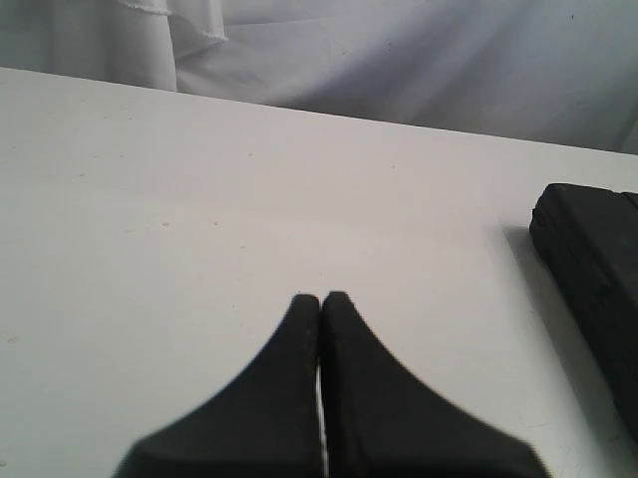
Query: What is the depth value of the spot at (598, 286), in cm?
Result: ~35.0 cm
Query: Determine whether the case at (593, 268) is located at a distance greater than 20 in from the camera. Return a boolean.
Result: false
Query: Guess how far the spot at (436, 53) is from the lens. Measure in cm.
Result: ~81.3 cm
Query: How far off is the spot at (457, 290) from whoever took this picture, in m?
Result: ~0.402 m
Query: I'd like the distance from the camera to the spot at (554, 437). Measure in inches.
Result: ~11.9 in
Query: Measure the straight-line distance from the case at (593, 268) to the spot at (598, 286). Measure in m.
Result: ~0.016 m
